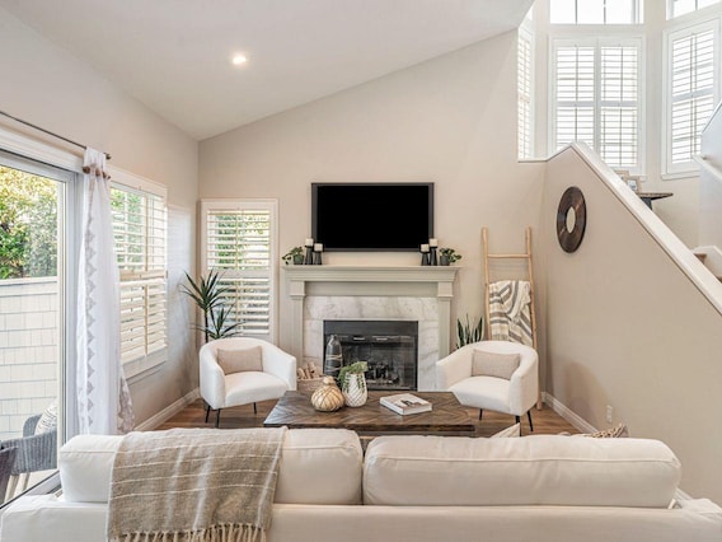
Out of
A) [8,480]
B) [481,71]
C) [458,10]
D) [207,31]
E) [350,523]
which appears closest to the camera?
[350,523]

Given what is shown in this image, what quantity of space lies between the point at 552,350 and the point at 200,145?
14.4ft

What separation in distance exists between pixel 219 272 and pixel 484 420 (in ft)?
10.3

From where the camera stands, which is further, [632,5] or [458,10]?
[632,5]

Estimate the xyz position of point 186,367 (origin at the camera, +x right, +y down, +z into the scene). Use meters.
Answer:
(-1.83, 1.01, 4.70)

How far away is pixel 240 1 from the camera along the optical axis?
285cm

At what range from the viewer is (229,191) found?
194 inches

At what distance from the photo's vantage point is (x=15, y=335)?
2.61m

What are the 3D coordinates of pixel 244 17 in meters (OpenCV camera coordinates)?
(-0.78, -1.71, 3.03)

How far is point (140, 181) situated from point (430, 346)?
3.18m

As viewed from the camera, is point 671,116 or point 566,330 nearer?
point 566,330

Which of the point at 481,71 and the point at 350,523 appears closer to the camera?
the point at 350,523

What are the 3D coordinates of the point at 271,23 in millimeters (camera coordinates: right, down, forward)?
(-641, -1771, 3205)

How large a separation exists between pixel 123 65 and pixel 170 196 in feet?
4.59

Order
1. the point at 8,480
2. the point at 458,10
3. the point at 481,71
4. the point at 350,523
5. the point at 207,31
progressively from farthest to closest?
the point at 481,71, the point at 458,10, the point at 207,31, the point at 8,480, the point at 350,523

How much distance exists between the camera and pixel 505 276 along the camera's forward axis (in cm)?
483

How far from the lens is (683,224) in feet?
16.8

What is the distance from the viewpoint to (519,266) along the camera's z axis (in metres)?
4.82

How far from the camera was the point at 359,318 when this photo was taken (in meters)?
4.82

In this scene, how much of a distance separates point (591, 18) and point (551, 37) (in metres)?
0.59

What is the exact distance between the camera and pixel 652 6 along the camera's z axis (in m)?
5.32

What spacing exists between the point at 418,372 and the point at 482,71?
332cm

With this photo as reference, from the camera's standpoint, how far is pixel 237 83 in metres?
3.94
